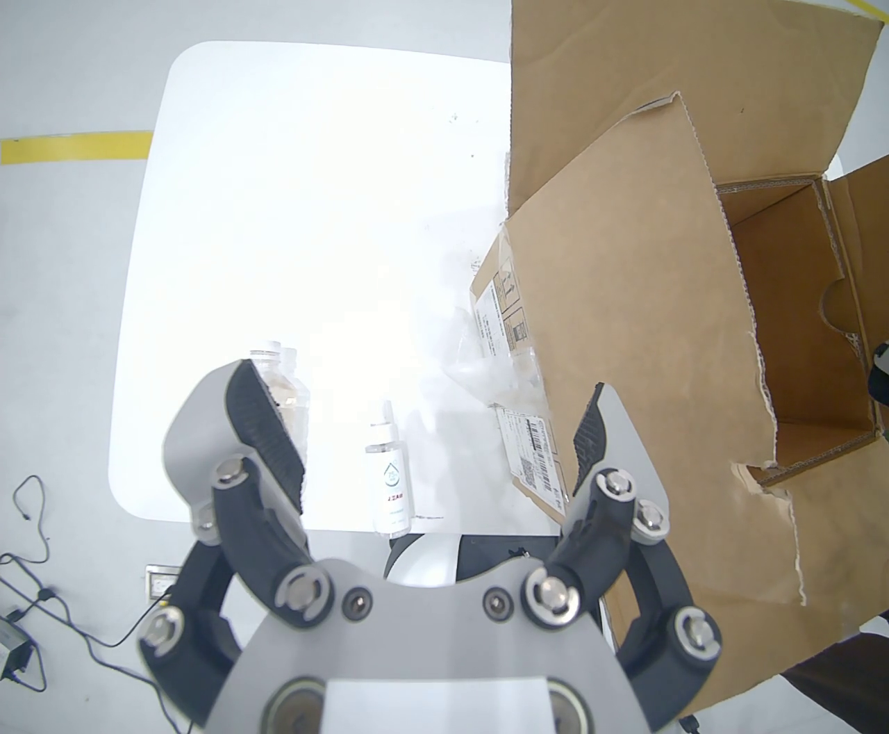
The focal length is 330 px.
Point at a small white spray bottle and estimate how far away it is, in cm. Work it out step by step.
Pixel: (387, 462)
Edges: (378, 406), (395, 537)
Apparent size = √((395 − 378)² + (537 − 406)²) = 132 px
Physical size ≈ 13.5 cm
Depth = focal length × physical size ÷ apparent size = 330 × 13.5 ÷ 132 = 33.8 cm
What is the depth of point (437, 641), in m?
0.055
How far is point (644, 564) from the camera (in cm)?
7.6
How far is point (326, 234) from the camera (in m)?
0.386
